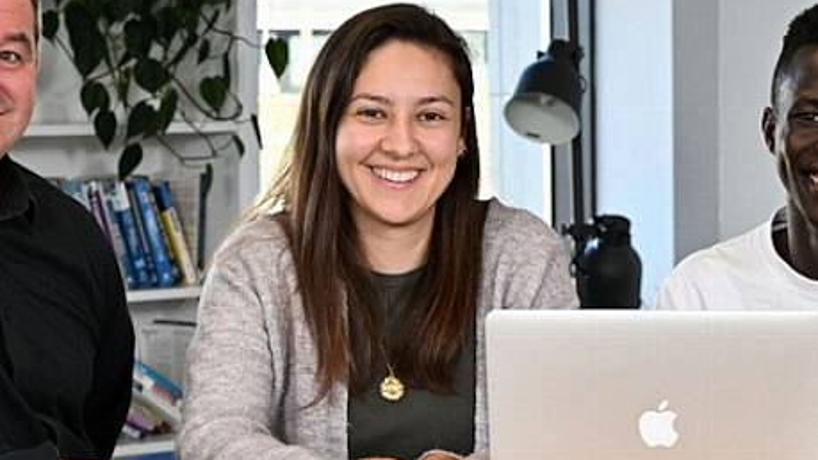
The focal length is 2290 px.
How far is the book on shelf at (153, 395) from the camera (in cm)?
493.0
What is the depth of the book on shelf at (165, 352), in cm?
503.5
